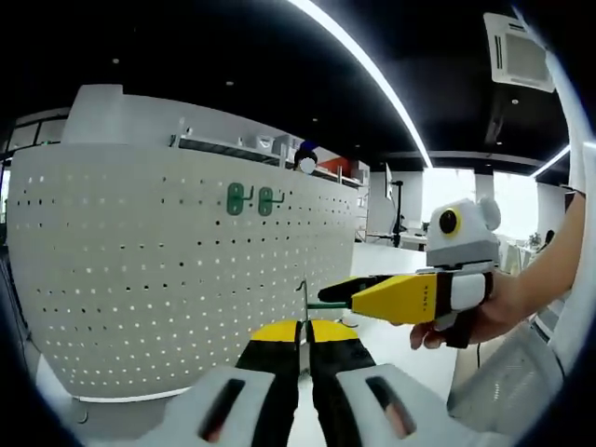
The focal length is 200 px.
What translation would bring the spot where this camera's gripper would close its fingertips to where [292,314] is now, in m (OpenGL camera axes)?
(-0.013, -0.125, -0.248)

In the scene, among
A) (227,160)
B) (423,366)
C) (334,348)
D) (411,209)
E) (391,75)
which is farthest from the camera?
(411,209)

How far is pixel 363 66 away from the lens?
1472mm

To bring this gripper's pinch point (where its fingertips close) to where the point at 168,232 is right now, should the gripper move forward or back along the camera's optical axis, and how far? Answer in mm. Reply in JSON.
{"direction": "forward", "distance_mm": 72}

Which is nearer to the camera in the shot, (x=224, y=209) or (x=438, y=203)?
(x=224, y=209)

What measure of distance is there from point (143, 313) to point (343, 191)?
0.452 m

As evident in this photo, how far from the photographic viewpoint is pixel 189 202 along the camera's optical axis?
0.212 m

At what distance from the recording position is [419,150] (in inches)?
142.63

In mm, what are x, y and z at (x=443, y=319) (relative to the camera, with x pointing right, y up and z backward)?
(108, -70, -107)

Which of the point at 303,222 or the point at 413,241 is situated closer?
the point at 303,222

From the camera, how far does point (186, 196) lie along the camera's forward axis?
0.209 m

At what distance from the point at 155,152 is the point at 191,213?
0.091 meters

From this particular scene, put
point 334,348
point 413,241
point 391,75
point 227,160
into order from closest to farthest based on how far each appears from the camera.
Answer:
point 334,348
point 227,160
point 391,75
point 413,241

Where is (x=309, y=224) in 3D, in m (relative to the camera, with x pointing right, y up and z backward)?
(0.017, 0.005, -0.377)

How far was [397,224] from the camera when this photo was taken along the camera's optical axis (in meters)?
2.204

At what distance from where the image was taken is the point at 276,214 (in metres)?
0.315

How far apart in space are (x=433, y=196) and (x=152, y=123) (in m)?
6.270

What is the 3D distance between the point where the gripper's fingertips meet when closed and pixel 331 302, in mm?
46

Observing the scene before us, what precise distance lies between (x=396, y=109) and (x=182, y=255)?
3048mm

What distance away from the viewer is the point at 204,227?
231 mm

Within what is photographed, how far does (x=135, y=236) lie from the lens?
16.5 cm

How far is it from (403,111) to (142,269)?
3187 mm

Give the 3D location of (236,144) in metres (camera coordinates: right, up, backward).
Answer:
(-0.814, 1.044, -2.238)

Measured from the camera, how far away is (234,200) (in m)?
0.258

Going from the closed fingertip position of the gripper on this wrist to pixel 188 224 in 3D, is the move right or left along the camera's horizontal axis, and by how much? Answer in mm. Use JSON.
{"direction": "left", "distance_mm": 135}

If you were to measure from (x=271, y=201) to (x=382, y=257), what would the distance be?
51.43 inches

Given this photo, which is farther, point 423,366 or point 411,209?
point 411,209
